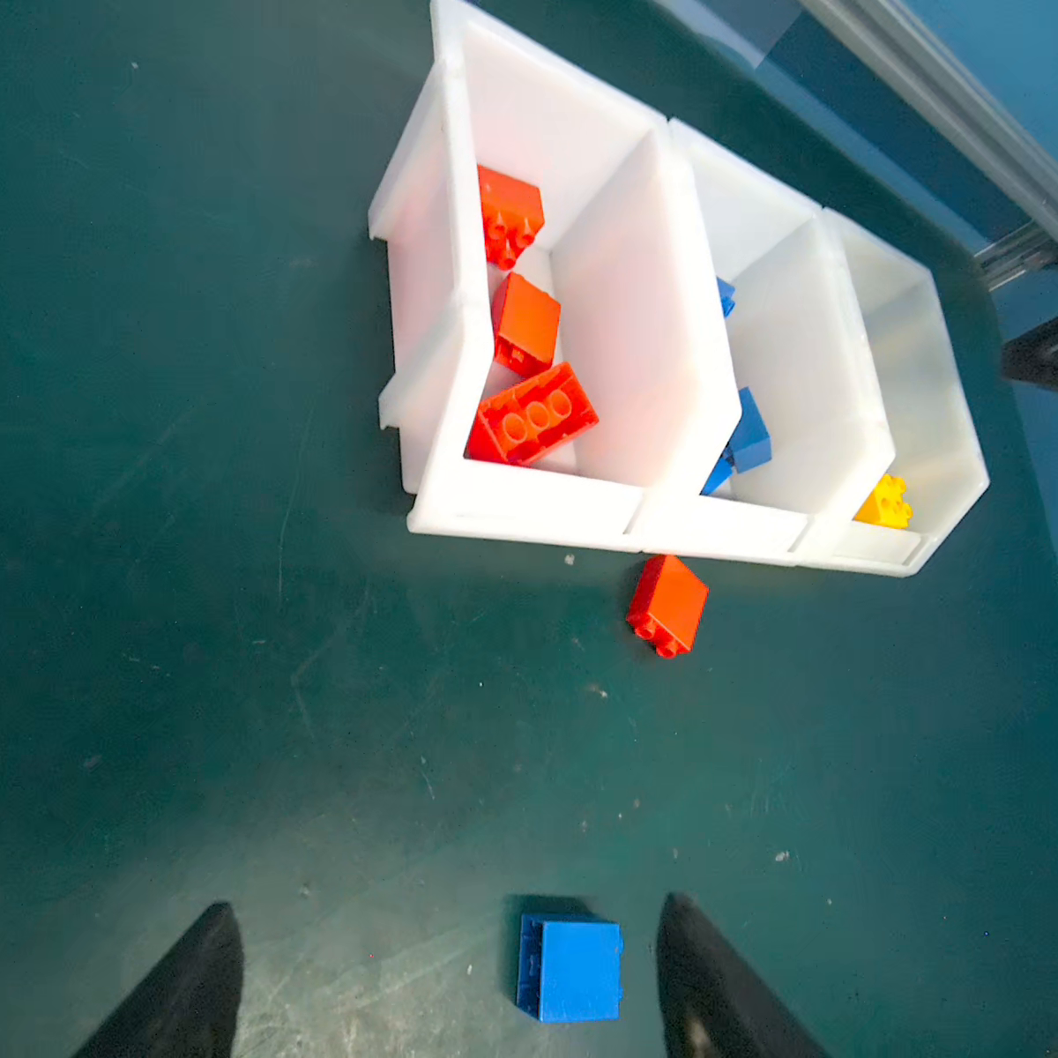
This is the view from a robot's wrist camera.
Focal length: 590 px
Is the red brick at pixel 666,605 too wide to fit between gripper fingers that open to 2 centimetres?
yes
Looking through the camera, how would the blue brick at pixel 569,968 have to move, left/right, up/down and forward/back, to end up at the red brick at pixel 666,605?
right 6.0 centimetres, up 12.2 centimetres, forward 6.5 centimetres
